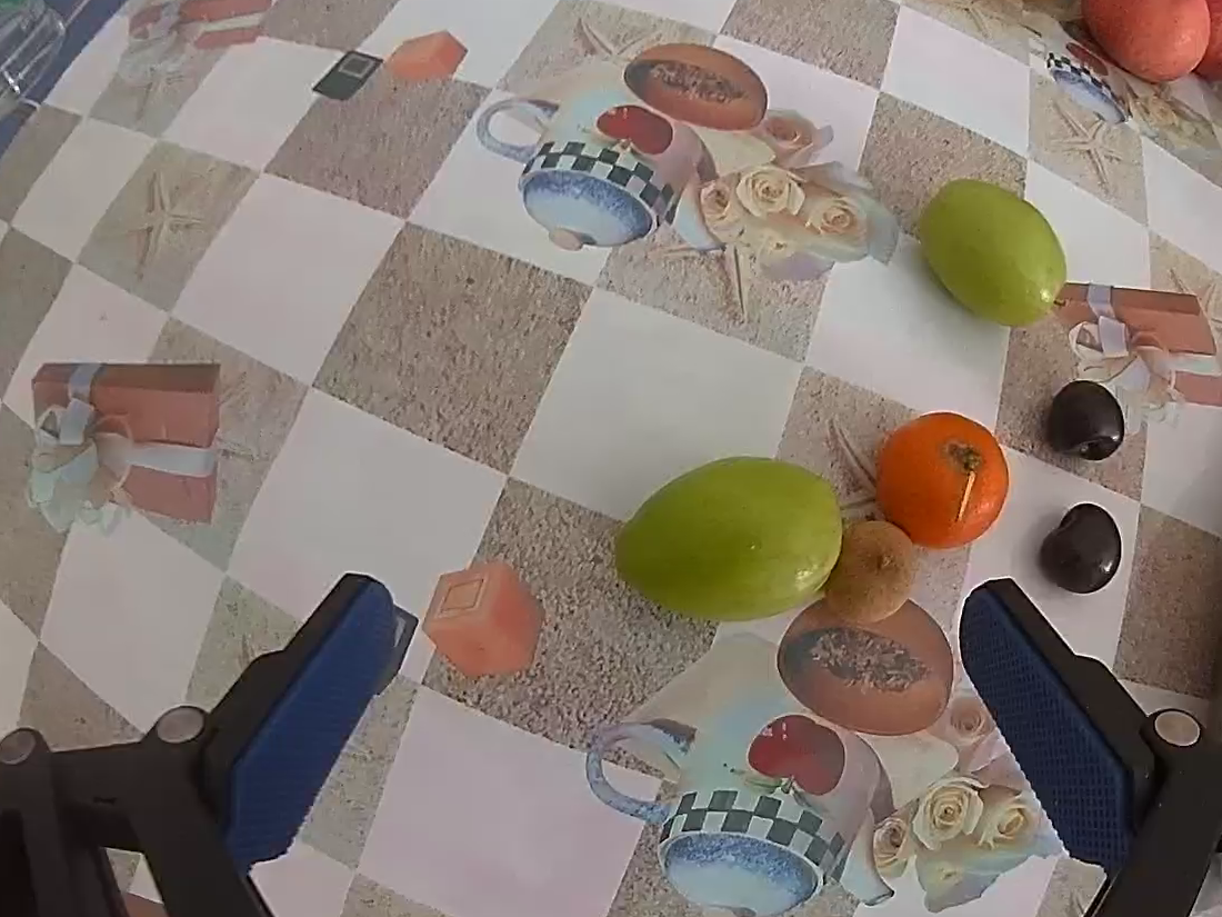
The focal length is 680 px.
How much jaw opening does the green apple at <743, 537> require?
Answer:
About 52 mm across.
I'd like to know the distance between the green apple at <743, 537> and the small brown fruit at <879, 561>.
Answer:
About 38 mm, straight-line.
